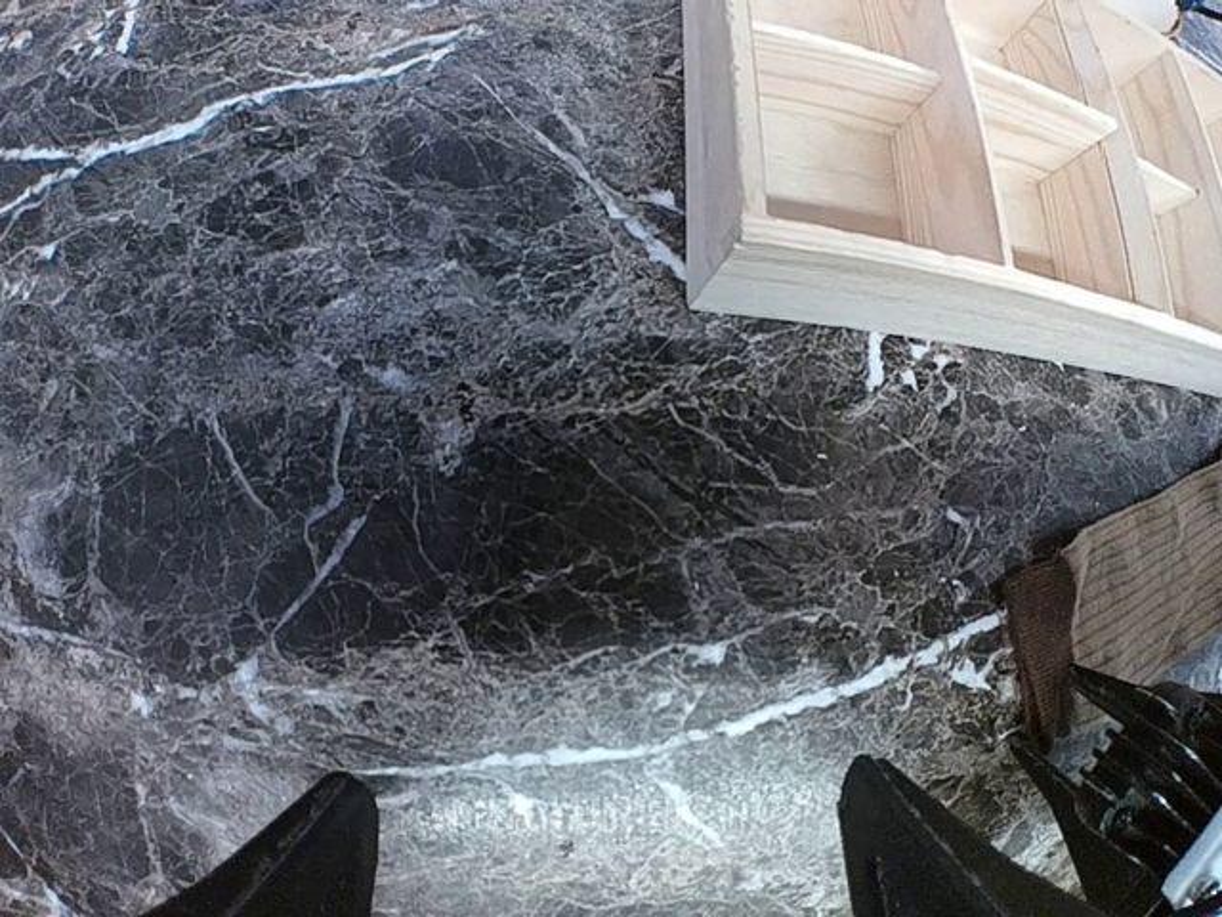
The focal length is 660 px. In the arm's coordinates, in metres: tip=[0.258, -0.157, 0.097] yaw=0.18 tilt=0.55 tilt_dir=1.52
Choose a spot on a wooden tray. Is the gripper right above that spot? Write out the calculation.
Wooden tray: pixel (978, 172)
Where the gripper would land: (565, 686)
Error right in the image ≈ 0.115 m
Error up in the image ≈ 0.142 m
Image right, in the arm's axes = (cos(yaw), sin(yaw)) = (cos(0.18), sin(0.18)) = (0.984, 0.179)
Image up, in the arm's axes = (-sin(yaw), cos(yaw)) = (-0.179, 0.984)
Move = error right × image right + error up × image up = 0.115 × (0.984, 0.179) + 0.142 × (-0.179, 0.984) = (0.088, 0.160) m
New position = tip + move = (0.258, -0.157) + (0.088, 0.160) = (0.346, 0.003) m
Length of the move = √(0.088² + 0.160²) = 0.183 m
Lined up (within 0.02 m)? 0.183 ≥ 0.02, so no
